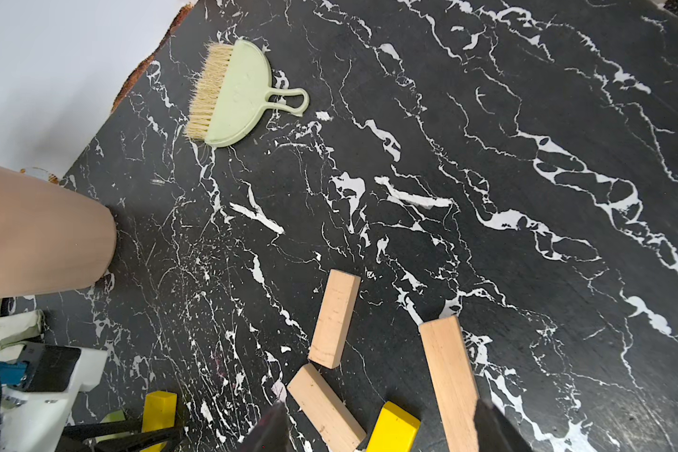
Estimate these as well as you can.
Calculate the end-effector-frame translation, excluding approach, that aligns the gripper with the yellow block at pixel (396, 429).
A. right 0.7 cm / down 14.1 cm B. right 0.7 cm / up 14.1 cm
A.

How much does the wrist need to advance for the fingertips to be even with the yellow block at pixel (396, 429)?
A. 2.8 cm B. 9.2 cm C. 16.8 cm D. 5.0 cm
B.

